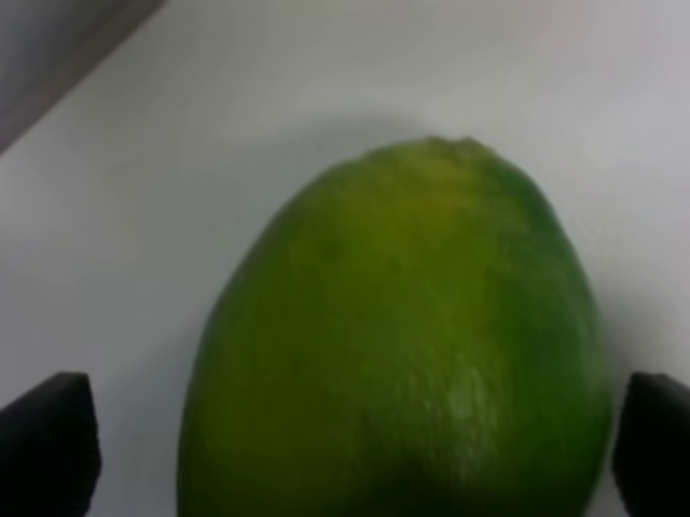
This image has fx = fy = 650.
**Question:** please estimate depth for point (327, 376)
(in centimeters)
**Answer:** Approximately 8.7 centimeters

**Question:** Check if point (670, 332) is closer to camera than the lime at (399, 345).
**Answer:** No

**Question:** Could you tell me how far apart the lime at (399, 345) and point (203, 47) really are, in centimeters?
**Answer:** Approximately 7.9 centimeters

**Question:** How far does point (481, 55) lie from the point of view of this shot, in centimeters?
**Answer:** Approximately 11.1 centimeters

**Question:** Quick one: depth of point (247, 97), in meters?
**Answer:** Approximately 0.129 meters

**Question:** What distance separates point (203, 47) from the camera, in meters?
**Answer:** Approximately 0.131 meters

